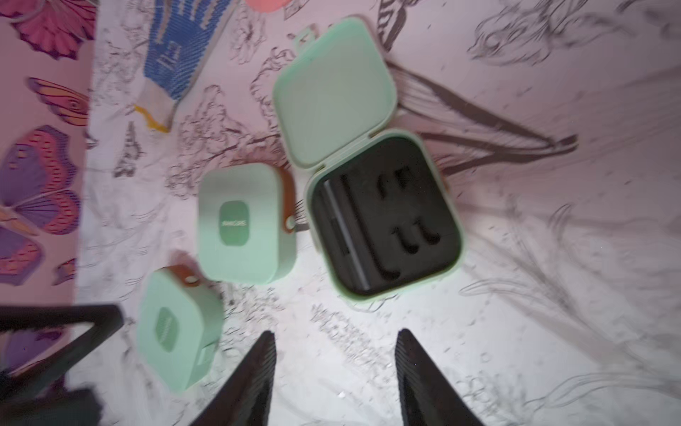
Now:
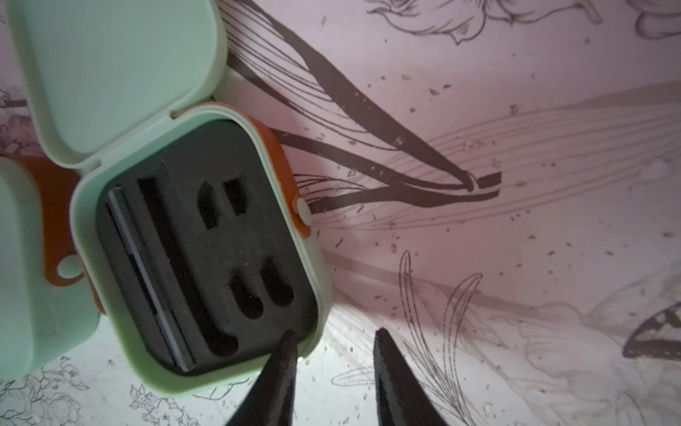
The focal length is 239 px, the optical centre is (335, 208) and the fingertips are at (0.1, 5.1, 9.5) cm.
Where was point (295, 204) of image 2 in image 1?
[445, 178]
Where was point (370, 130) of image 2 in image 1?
[477, 122]
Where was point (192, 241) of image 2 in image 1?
[371, 209]
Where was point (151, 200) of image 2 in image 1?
[346, 186]
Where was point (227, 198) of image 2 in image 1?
[397, 180]
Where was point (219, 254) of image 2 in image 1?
[388, 215]
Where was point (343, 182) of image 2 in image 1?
[461, 155]
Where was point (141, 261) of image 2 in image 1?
[342, 222]
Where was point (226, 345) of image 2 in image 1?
[390, 273]
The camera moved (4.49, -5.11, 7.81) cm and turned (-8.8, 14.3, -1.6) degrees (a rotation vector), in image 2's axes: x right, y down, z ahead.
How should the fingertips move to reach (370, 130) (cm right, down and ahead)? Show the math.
In image 1: (477, 122)
Lens distortion: small
Without the rotation = (477, 122) rotated by (8.8, -14.3, 1.6) degrees = (414, 93)
Shift in x = 414 - 370 = 44 px
Pixels from centre = 414 - 335 = 79 px
Depth = (focal length * move right - pixels from centre * move ahead) / shift = (239 * 4.49 - 79 * 7.81) / 44 = (1073.11 - 616.99) / 44 = 456.12 / 44 = 10.4 cm
Right of the camera: about 1.5 cm
Down from the camera: about -3.1 cm
From the fingertips = (right, down, depth) - fingertips = (1.5, -3.1, 10.4) - (0.1, 5.1, 9.5) = (1.4, -8.2, 0.9) cm
Between the fingers? no
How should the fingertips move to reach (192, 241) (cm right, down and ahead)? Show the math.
In image 1: (371, 209)
Lens distortion: small
Without the rotation = (371, 209) rotated by (8.8, -14.3, 1.6) degrees = (311, 172)
Shift in x = 311 - 192 = 119 px
Pixels from centre = 311 - 335 = -24 px
Depth = (focal length * move right - pixels from centre * move ahead) / shift = (239 * 4.49 - (-24) * 7.81) / 119 = (1073.11 - (-187.44)) / 119 = 1260.55 / 119 = 10.6 cm
Right of the camera = (x - centre x) * depth / focal length = (192 - 335) * 10.6 / 239 = -6.3 cm
Down from the camera = (y - centre y) * depth / focal length = (241 - 208) * 10.6 / 239 = 1.5 cm
From the fingertips = (right, down, depth) - fingertips = (-6.3, 1.5, 10.6) - (0.1, 5.1, 9.5) = (-6.4, -3.6, 1.1) cm
Between the fingers? no
